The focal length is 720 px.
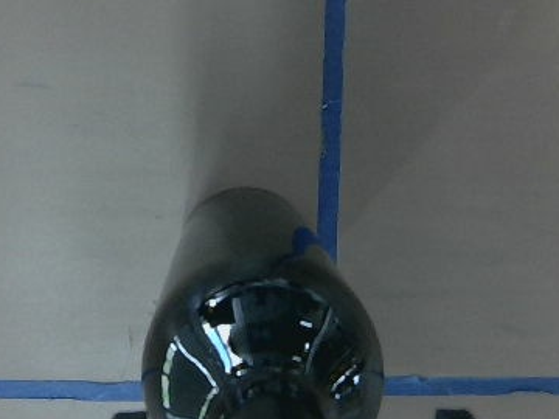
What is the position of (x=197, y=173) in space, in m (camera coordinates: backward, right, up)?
(-0.352, -0.040, 0.018)

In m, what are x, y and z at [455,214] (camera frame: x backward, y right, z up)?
(-0.367, 0.088, -0.003)

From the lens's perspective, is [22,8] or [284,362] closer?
[284,362]

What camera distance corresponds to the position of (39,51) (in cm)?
33.5

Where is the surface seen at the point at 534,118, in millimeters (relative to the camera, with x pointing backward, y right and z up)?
(-361, 126, 45)

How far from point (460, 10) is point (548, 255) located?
13.2 centimetres

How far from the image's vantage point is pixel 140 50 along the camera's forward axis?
33.9 cm

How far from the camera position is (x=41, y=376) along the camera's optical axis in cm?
36.5

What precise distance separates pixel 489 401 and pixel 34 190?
0.258 meters

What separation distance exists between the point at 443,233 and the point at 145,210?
0.150 m

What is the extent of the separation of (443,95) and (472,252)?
8.1 cm

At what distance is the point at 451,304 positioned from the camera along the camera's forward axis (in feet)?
1.232

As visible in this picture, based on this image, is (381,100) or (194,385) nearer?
(194,385)

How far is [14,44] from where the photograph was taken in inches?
13.13

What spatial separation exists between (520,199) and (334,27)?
5.02 inches

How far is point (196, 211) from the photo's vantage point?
0.345 meters

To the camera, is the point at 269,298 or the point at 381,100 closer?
the point at 269,298

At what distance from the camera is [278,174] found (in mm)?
356

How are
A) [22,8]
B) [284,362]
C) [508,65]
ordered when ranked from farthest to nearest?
[508,65] → [22,8] → [284,362]

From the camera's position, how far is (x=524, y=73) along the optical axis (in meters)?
0.356

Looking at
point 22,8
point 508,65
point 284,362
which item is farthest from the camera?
point 508,65

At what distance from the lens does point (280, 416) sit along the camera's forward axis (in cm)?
16.3
